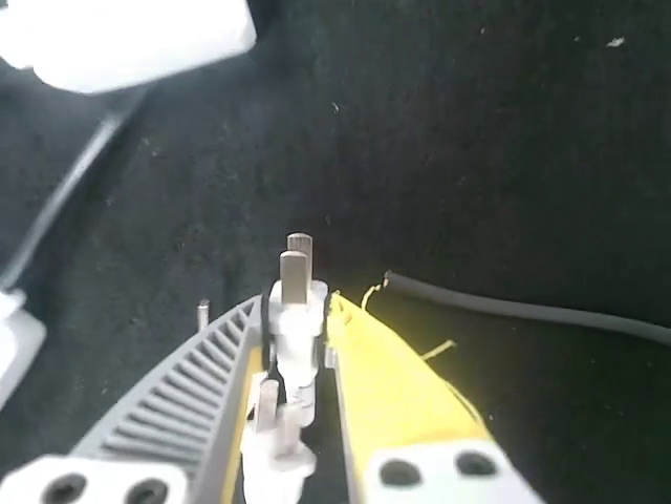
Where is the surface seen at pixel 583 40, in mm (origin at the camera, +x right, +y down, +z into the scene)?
(64, -51, 119)

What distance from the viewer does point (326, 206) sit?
12.7cm

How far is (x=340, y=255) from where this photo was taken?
129mm

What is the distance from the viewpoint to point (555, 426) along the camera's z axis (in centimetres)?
13.4

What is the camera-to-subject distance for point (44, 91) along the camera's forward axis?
127 mm

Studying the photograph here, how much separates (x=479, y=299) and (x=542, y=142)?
0.04 meters

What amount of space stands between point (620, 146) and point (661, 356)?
0.06 m

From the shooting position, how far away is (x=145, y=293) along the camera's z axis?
134mm

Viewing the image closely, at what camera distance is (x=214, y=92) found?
124 millimetres

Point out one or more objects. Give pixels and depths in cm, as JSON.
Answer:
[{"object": "white two-prong plug", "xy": [299, 336], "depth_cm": 12.1}]

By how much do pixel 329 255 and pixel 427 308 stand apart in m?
0.03

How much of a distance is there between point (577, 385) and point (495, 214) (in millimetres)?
53

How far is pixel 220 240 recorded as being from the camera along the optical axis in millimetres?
130

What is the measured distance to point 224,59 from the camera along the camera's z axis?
0.403 feet

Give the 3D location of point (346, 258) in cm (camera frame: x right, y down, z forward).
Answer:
(0.6, 0.3, 12.9)
